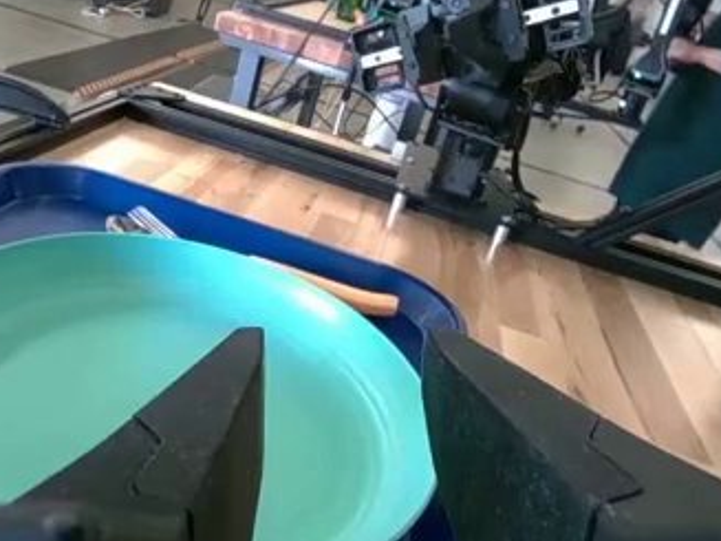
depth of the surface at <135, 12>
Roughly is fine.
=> About 495 centimeters.
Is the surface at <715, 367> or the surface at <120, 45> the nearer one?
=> The surface at <715, 367>.
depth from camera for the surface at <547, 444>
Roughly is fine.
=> About 7 centimeters.
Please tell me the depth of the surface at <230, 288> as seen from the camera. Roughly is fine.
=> About 44 centimeters.
